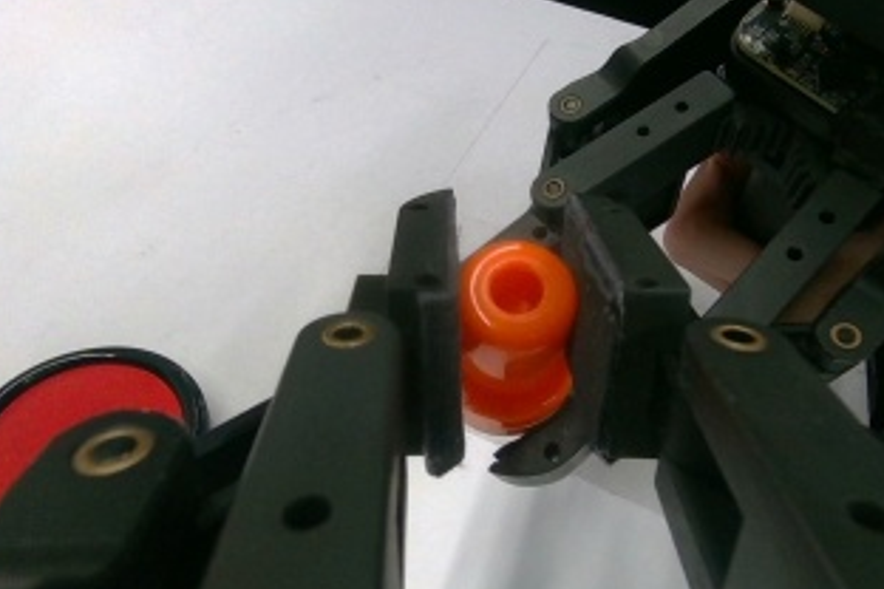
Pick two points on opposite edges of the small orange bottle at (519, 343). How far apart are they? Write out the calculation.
Actual span ≈ 3.2 cm
Endpoints: (519, 242), (519, 431)
Apparent span = 431 − 242 = 189 px
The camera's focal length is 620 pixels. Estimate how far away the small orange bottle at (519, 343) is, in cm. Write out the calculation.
Distance = focal length × actual span / apparent span = 620 × 3.2 / 189 = 10.5 cm
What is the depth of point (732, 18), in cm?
14.0
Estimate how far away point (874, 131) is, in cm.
11.4
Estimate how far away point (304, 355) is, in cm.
7.1
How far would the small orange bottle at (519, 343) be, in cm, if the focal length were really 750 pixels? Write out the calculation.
Distance = focal length × actual span / apparent span = 750 × 3.2 / 189 = 12.7 cm
